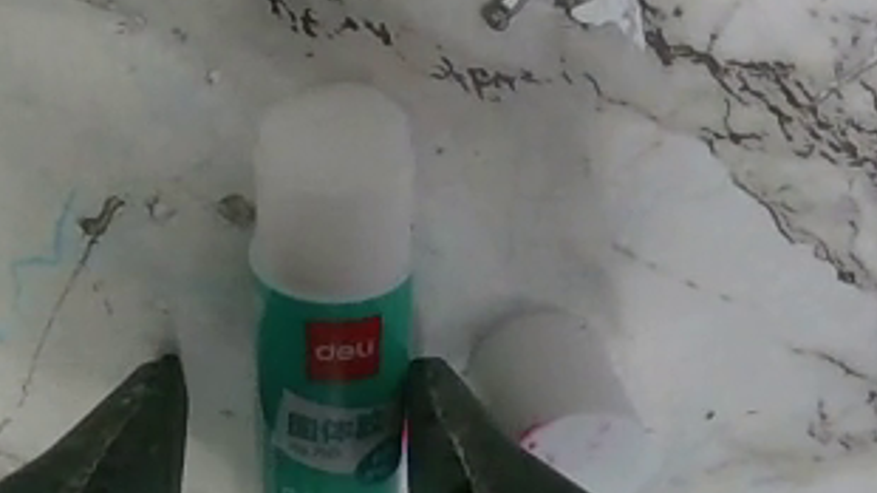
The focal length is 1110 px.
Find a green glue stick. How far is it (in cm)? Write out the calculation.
Pixel: (332, 162)
Endpoints: (258, 362), (405, 362)
Apparent span = 405 - 258 = 147 px
Actual span ~ 1.8 cm
Depth = focal length * actual span / apparent span = 1110 * 1.8 / 147 = 13.6 cm
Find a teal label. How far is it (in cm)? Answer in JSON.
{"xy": [332, 355], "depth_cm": 13.1}
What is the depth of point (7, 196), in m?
0.134
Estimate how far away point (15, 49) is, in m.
0.124
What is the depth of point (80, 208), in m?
0.136
